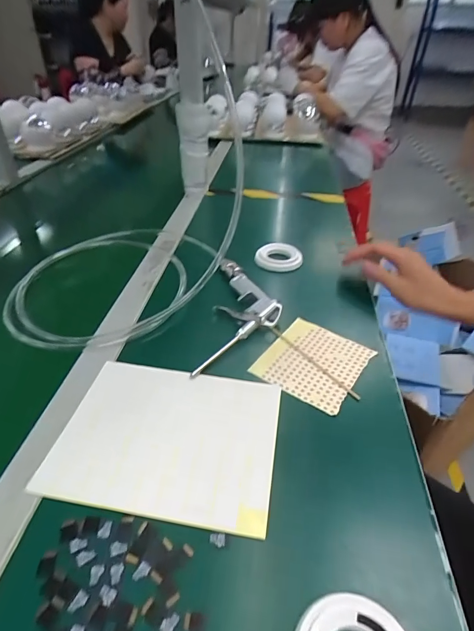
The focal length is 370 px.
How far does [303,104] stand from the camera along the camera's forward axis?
4.535 feet

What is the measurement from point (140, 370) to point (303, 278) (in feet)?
1.81

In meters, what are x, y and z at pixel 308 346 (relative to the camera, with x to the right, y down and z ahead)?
(0.083, 0.036, 0.434)

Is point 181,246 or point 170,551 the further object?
point 181,246

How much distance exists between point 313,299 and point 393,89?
4.356 feet

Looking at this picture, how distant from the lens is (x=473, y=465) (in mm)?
1184

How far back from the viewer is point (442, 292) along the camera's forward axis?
1.563ft

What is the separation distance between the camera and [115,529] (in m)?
0.27

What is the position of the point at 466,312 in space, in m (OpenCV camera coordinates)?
(0.290, -0.004, 0.472)

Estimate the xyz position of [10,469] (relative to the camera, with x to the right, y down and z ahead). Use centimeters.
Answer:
(-19.2, 13.1, 31.8)

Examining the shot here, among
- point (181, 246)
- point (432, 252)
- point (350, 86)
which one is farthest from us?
point (350, 86)

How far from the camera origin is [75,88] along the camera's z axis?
1.58m

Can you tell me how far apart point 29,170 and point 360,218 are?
1696mm

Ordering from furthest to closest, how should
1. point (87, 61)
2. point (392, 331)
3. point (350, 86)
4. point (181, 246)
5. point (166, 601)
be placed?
1. point (87, 61)
2. point (350, 86)
3. point (392, 331)
4. point (181, 246)
5. point (166, 601)

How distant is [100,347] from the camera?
16.55 inches

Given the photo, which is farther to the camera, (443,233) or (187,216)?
(443,233)

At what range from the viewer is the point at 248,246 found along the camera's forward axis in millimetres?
815

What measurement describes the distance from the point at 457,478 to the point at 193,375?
3.784 ft

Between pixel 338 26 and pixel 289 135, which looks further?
pixel 338 26

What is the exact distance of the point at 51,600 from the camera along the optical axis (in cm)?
23.8

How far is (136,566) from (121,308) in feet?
1.07

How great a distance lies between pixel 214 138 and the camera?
119.0 centimetres

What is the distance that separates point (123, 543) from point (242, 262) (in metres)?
0.65
